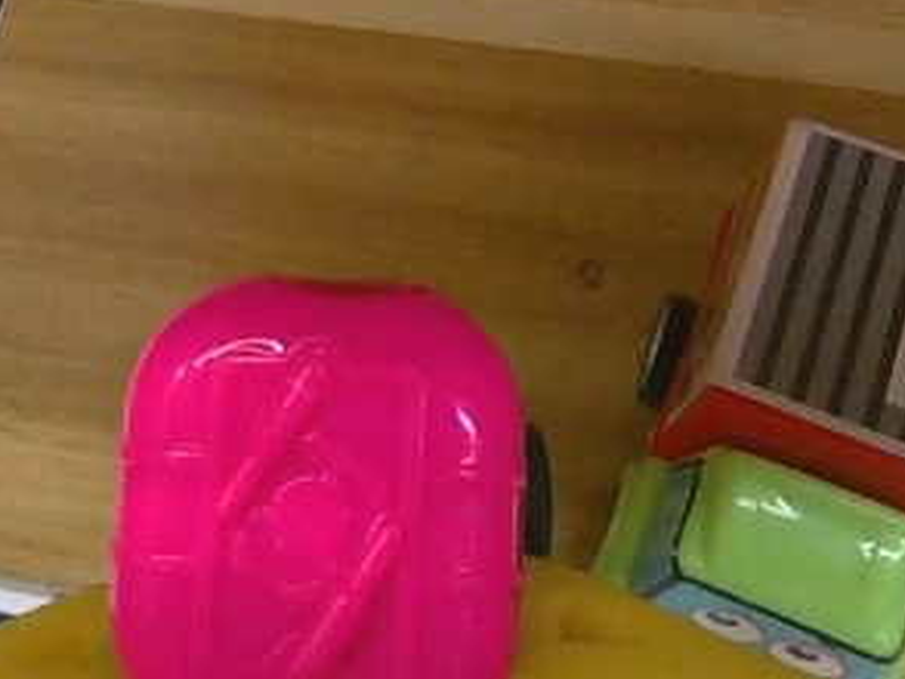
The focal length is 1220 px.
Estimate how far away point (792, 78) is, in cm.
15.8
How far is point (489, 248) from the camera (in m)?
0.151
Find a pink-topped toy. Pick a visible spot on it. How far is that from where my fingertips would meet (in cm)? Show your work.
Where the fingertips would meet: pixel (313, 647), depth ≈ 9.3 cm
Pink-topped toy: pixel (319, 526), depth ≈ 6.9 cm
Forward = object depth − fingertip depth = 6.9 − 9.3 = -2.4 cm
Right of the fingertips ≈ 0.0 cm
Down from the fingertips ≈ -1.6 cm
Straight-line distance = √(forward² + right² + down²) = √((-2.4)² + 0.0² + (-1.6)²) = 2.9 cm
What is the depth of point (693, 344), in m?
0.127
